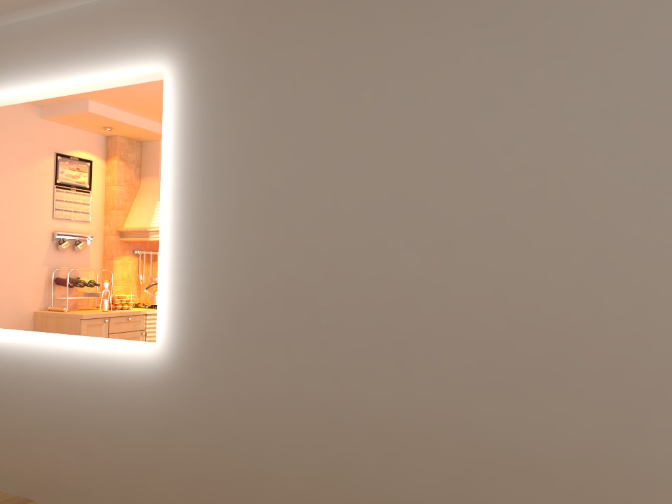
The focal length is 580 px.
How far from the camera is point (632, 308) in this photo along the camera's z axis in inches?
76.5

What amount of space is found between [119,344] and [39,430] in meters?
0.76

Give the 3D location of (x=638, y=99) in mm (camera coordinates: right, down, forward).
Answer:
(1021, -514, 1961)

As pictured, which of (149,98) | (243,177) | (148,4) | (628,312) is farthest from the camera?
(149,98)

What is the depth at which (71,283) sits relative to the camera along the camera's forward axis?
5.23 meters

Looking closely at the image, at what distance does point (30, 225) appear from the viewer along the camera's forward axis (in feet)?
16.8

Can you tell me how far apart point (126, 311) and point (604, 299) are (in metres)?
4.42

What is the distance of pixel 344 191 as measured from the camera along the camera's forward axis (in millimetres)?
2428

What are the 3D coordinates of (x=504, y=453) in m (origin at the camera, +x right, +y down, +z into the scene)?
(0.61, 0.73, 2.11)

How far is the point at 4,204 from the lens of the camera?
16.1 ft

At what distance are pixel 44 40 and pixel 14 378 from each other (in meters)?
1.91

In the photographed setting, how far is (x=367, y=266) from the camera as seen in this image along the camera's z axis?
237 centimetres

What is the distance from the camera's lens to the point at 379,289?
2343 mm

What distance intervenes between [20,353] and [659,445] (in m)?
3.14

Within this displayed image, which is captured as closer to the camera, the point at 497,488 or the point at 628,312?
the point at 628,312

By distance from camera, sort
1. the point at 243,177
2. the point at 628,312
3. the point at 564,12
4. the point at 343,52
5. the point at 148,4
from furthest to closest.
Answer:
the point at 148,4
the point at 243,177
the point at 343,52
the point at 564,12
the point at 628,312

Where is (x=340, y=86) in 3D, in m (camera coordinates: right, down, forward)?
(0.02, -0.70, 2.46)

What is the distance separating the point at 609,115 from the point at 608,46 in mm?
240

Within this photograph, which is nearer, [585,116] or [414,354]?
[585,116]

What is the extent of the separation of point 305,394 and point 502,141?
4.26ft

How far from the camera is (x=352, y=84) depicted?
7.97 ft

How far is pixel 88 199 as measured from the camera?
5.68m
